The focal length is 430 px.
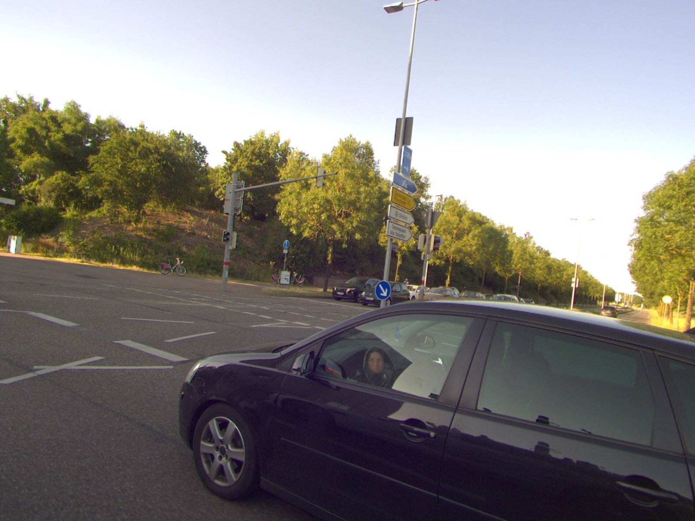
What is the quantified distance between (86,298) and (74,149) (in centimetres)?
3926

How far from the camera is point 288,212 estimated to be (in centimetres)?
2904

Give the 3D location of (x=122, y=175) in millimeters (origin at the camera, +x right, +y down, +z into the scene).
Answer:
(-17572, -6381, 33683)

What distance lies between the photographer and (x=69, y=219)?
3819 centimetres

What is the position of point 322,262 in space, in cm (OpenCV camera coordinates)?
(-262, 29, 4643)

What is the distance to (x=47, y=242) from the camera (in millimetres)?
31822

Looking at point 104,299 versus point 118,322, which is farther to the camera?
point 104,299

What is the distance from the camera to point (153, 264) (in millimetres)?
30272

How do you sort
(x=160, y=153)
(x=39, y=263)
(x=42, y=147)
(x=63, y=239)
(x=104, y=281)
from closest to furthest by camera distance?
1. (x=104, y=281)
2. (x=39, y=263)
3. (x=63, y=239)
4. (x=160, y=153)
5. (x=42, y=147)

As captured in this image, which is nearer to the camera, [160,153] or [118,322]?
[118,322]

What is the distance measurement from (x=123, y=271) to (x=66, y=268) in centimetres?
314

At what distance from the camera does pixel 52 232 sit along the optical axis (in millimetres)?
36175

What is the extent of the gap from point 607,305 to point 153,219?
52.1 metres

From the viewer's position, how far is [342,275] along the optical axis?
49309 mm

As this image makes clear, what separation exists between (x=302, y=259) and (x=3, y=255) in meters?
21.1

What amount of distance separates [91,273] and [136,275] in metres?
2.69

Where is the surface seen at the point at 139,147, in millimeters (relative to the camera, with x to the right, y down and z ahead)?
(-16299, -8505, 33844)

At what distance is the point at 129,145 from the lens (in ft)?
112

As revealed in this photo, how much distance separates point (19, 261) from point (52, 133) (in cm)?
2512

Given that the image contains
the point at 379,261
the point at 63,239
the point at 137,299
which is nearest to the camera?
the point at 137,299

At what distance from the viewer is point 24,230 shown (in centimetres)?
3564

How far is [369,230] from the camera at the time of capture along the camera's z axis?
2885cm

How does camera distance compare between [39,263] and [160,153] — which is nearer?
[39,263]
